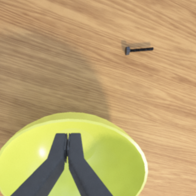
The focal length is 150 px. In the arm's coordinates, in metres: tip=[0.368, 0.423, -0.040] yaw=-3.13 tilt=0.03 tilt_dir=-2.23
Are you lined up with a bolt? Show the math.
Bolt: pixel (136, 50)
Where the gripper would land: (69, 120)
Gap right in the picture: about 0.082 m
Gap up in the picture: about 0.056 m
Picture right, in the arm's axes = (cos(yaw), sin(yaw)) = (cos(-3.13), sin(-3.13)) = (-1.000, -0.012)
Picture up, in the arm's axes = (-sin(yaw), cos(yaw)) = (0.012, -1.000)
Move = gap right * picture right + gap up * picture up = 0.082 * (-1.000, -0.012) + 0.056 * (0.012, -1.000) = (-0.081, -0.057) m
New position = tip + move = (0.368, 0.423) + (-0.081, -0.057) = (0.287, 0.366) m
Distance to move = sqrt((-0.081)^2 + (-0.057)^2) = 0.099 m
Lined up (within 0.02 m)? 0.099 >= 0.02, so no
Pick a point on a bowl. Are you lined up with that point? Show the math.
Bowl: pixel (98, 152)
Where the gripper would land: (69, 120)
Gap right in the picture: about 0.043 m
Gap up in the picture: about -0.109 m
Picture right, in the arm's axes = (cos(yaw), sin(yaw)) = (cos(-3.13), sin(-3.13)) = (-1.000, -0.012)
Picture up, in the arm's axes = (-sin(yaw), cos(yaw)) = (0.012, -1.000)
Move = gap right * picture right + gap up * picture up = 0.043 * (-1.000, -0.012) + (-0.109) * (0.012, -1.000) = (-0.044, 0.108) m
New position = tip + move = (0.368, 0.423) + (-0.044, 0.108) = (0.324, 0.531) m
Distance to move = sqrt((-0.044)^2 + 0.108^2) = 0.117 m
Lined up (within 0.02 m)? 0.117 >= 0.02, so no
